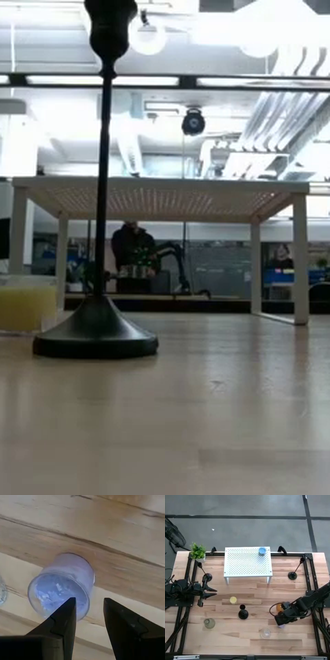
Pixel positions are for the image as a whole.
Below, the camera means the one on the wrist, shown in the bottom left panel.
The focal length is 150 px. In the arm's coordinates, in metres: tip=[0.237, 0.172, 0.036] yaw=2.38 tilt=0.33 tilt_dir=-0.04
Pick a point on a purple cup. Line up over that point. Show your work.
Purple cup: pixel (61, 586)
Spot straight below the gripper: (100, 571)
Gap right in the picture ≈ -0.029 m
Gap up in the picture ≈ 0.000 m
Picture right, in the arm's axes = (cos(yaw), sin(yaw)) = (cos(2.38), sin(2.38)) = (-0.724, 0.690)
Picture up, in the arm's axes = (-sin(yaw), cos(yaw)) = (-0.690, -0.724)
Move = gap right * picture right + gap up * picture up = -0.029 * (-0.724, 0.690) + 0.000 * (-0.690, -0.724) = (0.021, -0.020) m
New position = tip + move = (0.237, 0.172) + (0.021, -0.020) = (0.258, 0.152) m
Length of the move = sqrt(0.021^2 + (-0.020)^2) = 0.029 m
Already lined up (within 0.02 m)? 0.029 >= 0.02, so no
